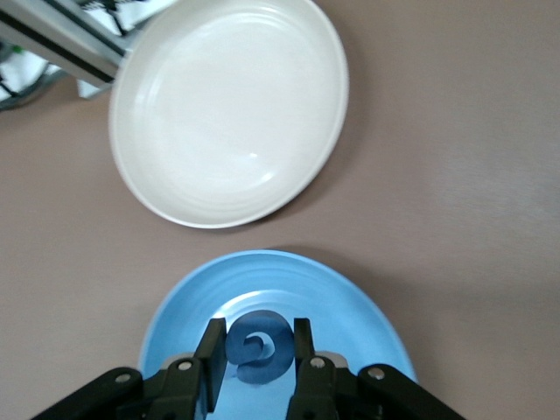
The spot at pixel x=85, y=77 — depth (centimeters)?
31.1 centimeters
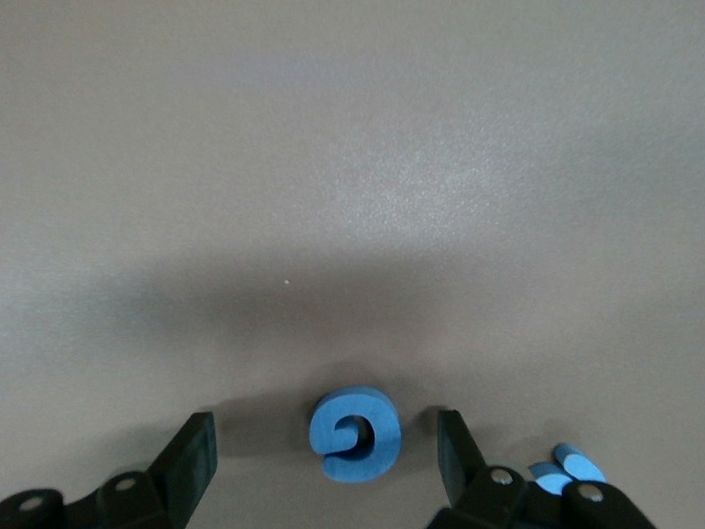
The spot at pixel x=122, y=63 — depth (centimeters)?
14.4 centimeters
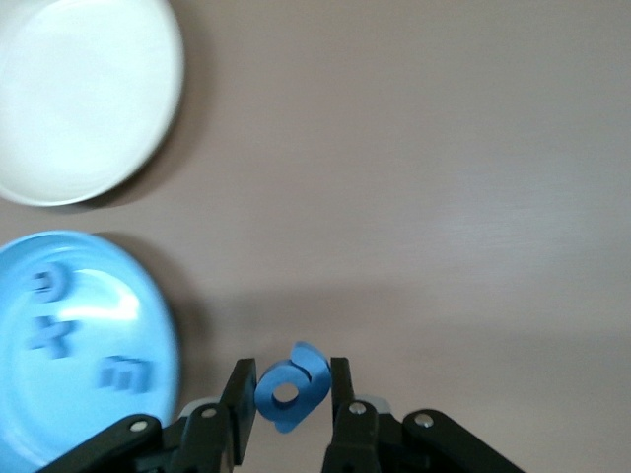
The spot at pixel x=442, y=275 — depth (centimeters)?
25.2 centimeters
